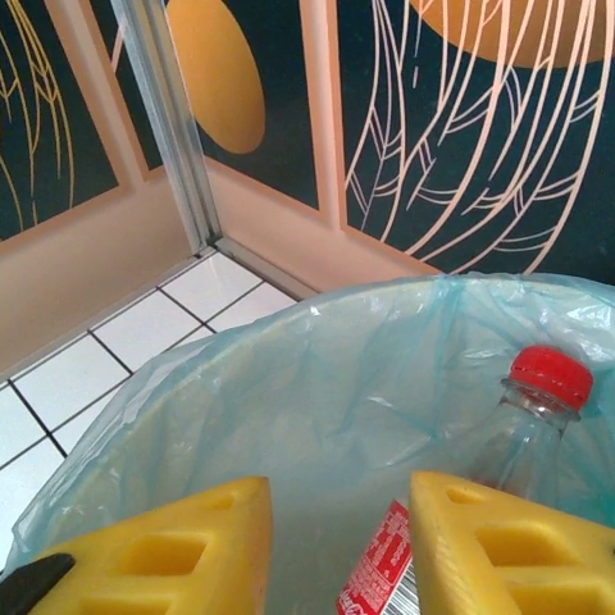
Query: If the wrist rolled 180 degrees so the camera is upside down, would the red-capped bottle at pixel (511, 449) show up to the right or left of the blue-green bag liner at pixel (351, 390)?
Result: left
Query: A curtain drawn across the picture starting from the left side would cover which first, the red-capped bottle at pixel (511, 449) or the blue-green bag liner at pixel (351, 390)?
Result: the blue-green bag liner
